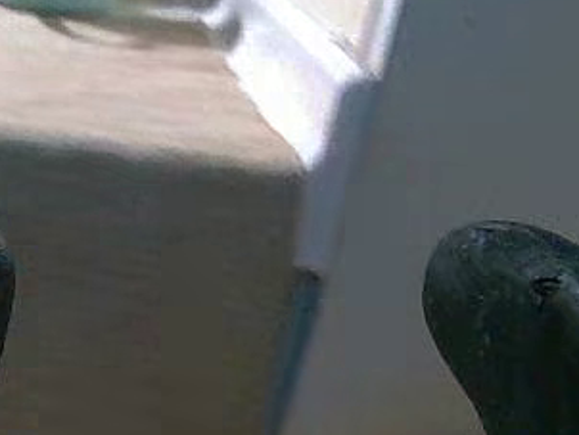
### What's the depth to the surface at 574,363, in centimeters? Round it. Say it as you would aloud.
eight centimetres

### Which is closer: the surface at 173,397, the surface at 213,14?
the surface at 173,397

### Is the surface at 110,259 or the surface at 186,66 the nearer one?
the surface at 110,259

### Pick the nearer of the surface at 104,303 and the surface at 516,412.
the surface at 516,412

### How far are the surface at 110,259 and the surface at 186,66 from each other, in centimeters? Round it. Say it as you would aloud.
thirteen centimetres

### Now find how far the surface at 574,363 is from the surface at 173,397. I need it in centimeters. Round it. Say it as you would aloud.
twenty-two centimetres

